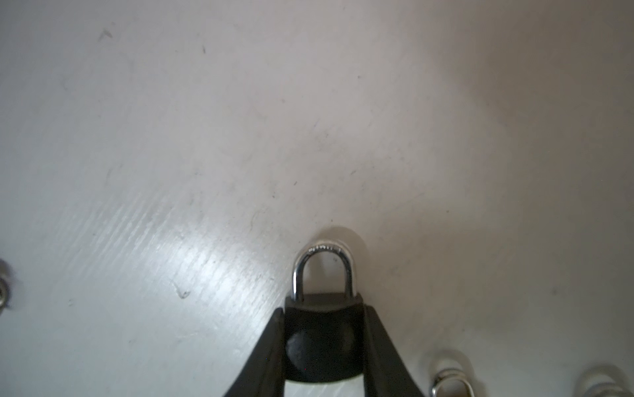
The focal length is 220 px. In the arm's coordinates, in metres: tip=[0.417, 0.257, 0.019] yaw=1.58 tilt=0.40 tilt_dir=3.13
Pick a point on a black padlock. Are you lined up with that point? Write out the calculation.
Black padlock: pixel (324, 317)
Where the gripper would land: (322, 320)
Error right in the picture ≈ 0.001 m
Error up in the picture ≈ 0.006 m
Picture right, in the arm's axes = (cos(yaw), sin(yaw)) = (cos(1.58), sin(1.58)) = (-0.009, 1.000)
Picture up, in the arm's axes = (-sin(yaw), cos(yaw)) = (-1.000, -0.009)
Move = error right × picture right + error up × picture up = 0.001 × (-0.009, 1.000) + 0.006 × (-1.000, -0.009) = (-0.006, 0.001) m
Target = tip + move = (0.417, 0.257) + (-0.006, 0.001) = (0.411, 0.258) m
Length of the move = √((-0.006)² + 0.001²) = 0.006 m
Lined up (within 0.02 m)? 0.006 < 0.02, so yes
